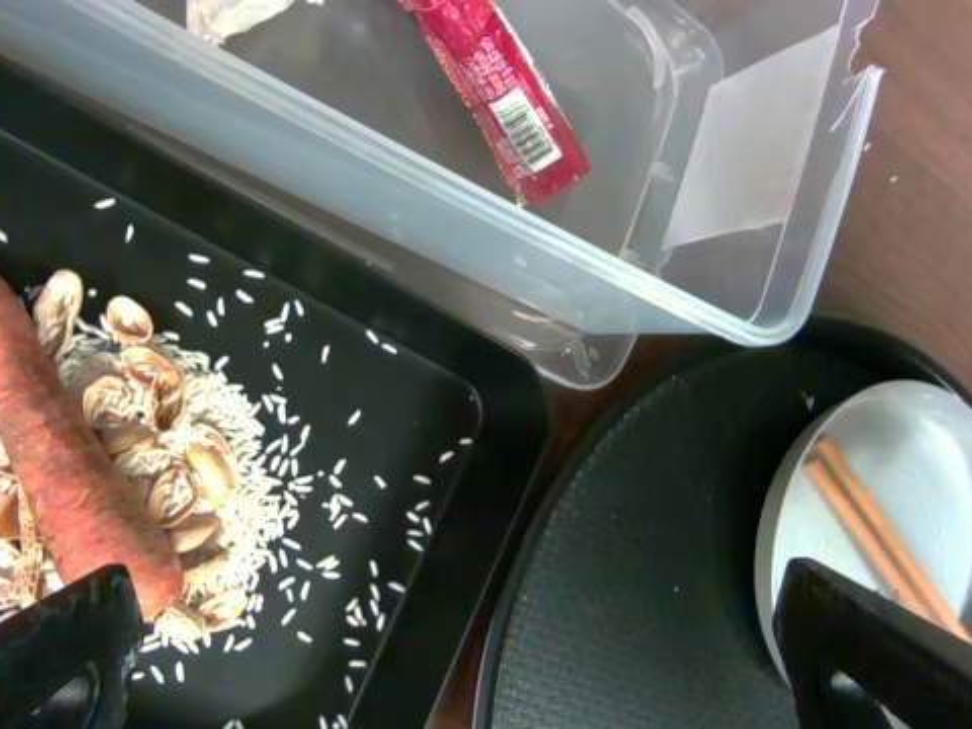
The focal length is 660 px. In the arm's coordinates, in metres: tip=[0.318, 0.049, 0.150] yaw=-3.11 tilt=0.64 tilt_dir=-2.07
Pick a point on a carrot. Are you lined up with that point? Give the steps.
Carrot: at (100, 527)
Spot straight below the gripper: (307, 491)
Gap right in the picture ≈ -0.063 m
Gap up in the picture ≈ -0.006 m
Picture right, in the arm's axes = (cos(yaw), sin(yaw)) = (cos(-3.11), sin(-3.11)) = (-1.000, -0.032)
Picture up, in the arm's axes = (-sin(yaw), cos(yaw)) = (0.032, -1.000)
Move = gap right * picture right + gap up * picture up = -0.063 * (-1.000, -0.032) + (-0.006) * (0.032, -1.000) = (0.063, 0.008) m
Goal = tip + move = (0.318, 0.049) + (0.063, 0.008) = (0.381, 0.057) m
Length of the move = sqrt(0.063^2 + 0.008^2) = 0.064 m
Lined up (within 0.02 m)? 0.064 >= 0.02, so no
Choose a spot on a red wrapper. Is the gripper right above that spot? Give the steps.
Red wrapper: at (468, 33)
Spot straight below the gripper: (307, 491)
Gap right in the picture ≈ 0.056 m
Gap up in the picture ≈ 0.180 m
Picture right, in the arm's axes = (cos(yaw), sin(yaw)) = (cos(-3.11), sin(-3.11)) = (-1.000, -0.032)
Picture up, in the arm's axes = (-sin(yaw), cos(yaw)) = (0.032, -1.000)
Move = gap right * picture right + gap up * picture up = 0.056 * (-1.000, -0.032) + 0.180 * (0.032, -1.000) = (-0.050, -0.182) m
Goal = tip + move = (0.318, 0.049) + (-0.050, -0.182) = (0.268, -0.133) m
Length of the move = sqrt((-0.050)^2 + (-0.182)^2) = 0.189 m
Lined up (within 0.02 m)? 0.189 >= 0.02, so no
